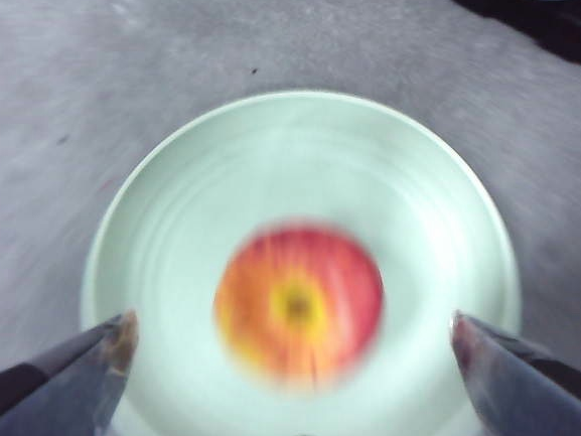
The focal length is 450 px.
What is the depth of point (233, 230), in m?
0.248
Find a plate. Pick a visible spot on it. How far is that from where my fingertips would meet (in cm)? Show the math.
Where the fingertips would meet: pixel (297, 322), depth ≈ 13.4 cm
Plate: pixel (337, 160), depth ≈ 25.1 cm
Forward = object depth − fingertip depth = 25.1 − 13.4 = 11.7 cm
Right of the fingertips ≈ 2.2 cm
Down from the fingertips ≈ -6.7 cm
Straight-line distance = √(forward² + right² + down²) = √(11.7² + 2.2² + (-6.7)²) = 13.7 cm
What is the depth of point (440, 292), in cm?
22.7
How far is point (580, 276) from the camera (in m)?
0.224
